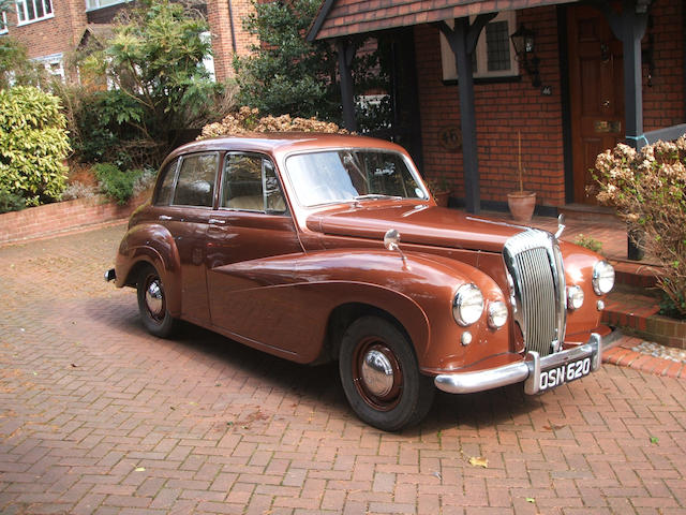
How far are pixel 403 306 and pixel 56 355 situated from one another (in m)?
3.81

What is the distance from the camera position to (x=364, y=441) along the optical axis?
15.4 feet

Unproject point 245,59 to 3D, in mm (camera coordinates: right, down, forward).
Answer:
(-1621, -3304, 12352)

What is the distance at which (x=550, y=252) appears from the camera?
472 centimetres

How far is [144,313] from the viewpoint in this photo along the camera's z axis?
7.23m

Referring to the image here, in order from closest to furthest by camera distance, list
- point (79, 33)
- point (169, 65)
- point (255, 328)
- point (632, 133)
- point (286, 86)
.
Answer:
point (255, 328), point (632, 133), point (286, 86), point (169, 65), point (79, 33)

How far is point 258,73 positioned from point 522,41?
165 inches

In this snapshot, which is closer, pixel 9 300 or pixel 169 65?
pixel 9 300

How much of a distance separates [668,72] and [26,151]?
10.7 metres

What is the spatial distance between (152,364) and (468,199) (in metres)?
4.42

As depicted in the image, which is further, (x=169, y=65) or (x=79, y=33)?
(x=79, y=33)

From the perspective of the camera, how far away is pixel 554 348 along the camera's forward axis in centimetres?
472

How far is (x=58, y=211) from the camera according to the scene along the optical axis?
13.8m

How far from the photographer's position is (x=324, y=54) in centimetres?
1173

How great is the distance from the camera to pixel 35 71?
15977 mm

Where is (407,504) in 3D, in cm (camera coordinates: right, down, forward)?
(34, 130, 390)

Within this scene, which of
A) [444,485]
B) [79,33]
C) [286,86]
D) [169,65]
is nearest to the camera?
[444,485]

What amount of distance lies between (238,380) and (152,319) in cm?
164

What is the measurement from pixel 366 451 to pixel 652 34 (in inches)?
253

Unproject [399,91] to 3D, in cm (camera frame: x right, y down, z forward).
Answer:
(89, -262, 1170)

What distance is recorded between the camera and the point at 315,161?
18.7ft

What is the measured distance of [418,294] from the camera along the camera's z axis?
4324mm

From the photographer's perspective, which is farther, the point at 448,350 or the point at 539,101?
the point at 539,101
